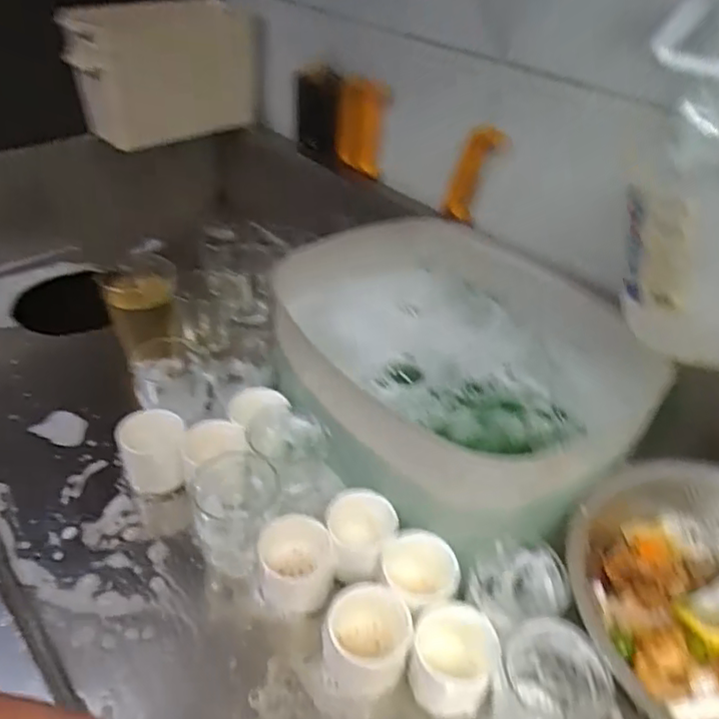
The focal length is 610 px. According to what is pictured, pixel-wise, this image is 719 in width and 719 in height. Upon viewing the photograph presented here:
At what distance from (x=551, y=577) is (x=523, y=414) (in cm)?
15.3

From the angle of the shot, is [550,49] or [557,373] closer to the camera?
[557,373]

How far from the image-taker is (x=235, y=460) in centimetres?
57.7

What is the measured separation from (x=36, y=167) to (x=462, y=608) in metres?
0.92

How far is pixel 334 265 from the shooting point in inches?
29.48

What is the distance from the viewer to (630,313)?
1.860 feet

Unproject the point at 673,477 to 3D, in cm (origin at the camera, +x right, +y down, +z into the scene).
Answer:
(31.0, 11.6, 60.2)

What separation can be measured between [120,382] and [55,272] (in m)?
0.32

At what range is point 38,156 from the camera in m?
0.95

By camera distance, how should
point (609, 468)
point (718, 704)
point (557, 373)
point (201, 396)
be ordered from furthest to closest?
1. point (201, 396)
2. point (557, 373)
3. point (609, 468)
4. point (718, 704)

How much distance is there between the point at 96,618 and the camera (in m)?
0.54

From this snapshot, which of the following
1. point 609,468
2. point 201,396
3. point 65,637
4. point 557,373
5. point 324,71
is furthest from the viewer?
point 324,71

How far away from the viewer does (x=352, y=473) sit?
66.2 cm

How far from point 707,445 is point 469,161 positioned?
17.12 inches

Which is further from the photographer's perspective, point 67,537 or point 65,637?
point 67,537

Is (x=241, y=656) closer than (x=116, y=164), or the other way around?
(x=241, y=656)

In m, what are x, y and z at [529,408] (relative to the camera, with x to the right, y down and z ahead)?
(0.167, 0.048, 0.602)

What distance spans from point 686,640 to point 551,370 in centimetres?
27.2

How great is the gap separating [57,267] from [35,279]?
0.04 m

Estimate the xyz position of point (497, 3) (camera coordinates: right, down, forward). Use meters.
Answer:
(0.145, -0.374, 0.642)

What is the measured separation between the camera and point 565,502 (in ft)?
1.87

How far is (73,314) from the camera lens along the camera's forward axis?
2.845 ft

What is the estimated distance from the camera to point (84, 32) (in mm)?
815
